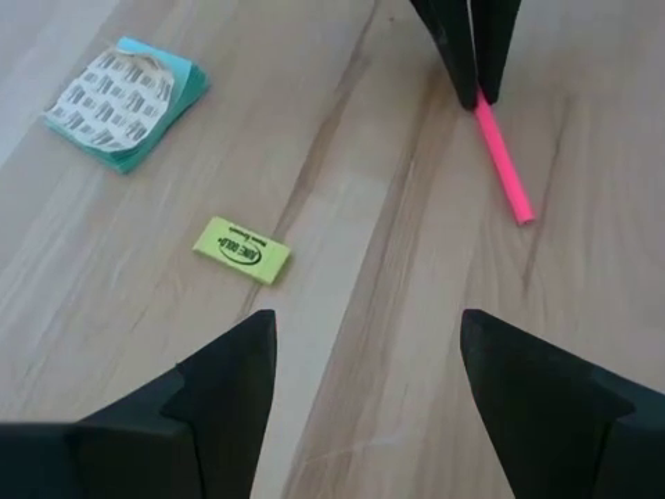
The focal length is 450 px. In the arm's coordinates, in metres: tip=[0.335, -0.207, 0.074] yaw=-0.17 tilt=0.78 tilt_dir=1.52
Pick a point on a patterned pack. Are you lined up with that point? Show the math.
Patterned pack: pixel (126, 101)
Spot straight below the gripper: (379, 384)
Offset right in the picture ≈ -0.142 m
Offset up in the picture ≈ 0.164 m
Picture right, in the arm's axes = (cos(yaw), sin(yaw)) = (cos(-0.17), sin(-0.17)) = (0.986, -0.169)
Picture up, in the arm's axes = (-sin(yaw), cos(yaw)) = (0.169, 0.986)
Move = offset right × picture right + offset up × picture up = -0.142 × (0.986, -0.169) + 0.164 × (0.169, 0.986) = (-0.112, 0.186) m
New position = tip + move = (0.335, -0.207) + (-0.112, 0.186) = (0.223, -0.021) m
Length of the move = √((-0.112)² + 0.186²) = 0.217 m
Lined up (within 0.02 m)? 0.217 ≥ 0.02, so no
